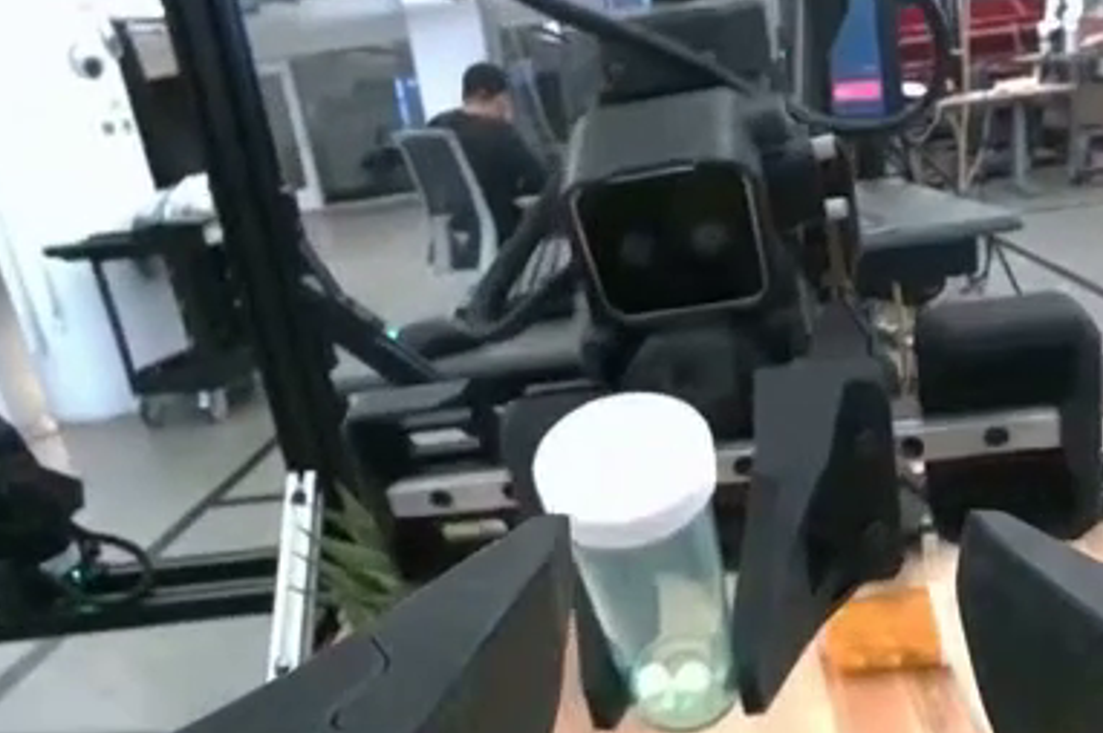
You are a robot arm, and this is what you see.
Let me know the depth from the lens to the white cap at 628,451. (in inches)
about 5.6 in
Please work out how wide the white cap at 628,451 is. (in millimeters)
about 28 mm
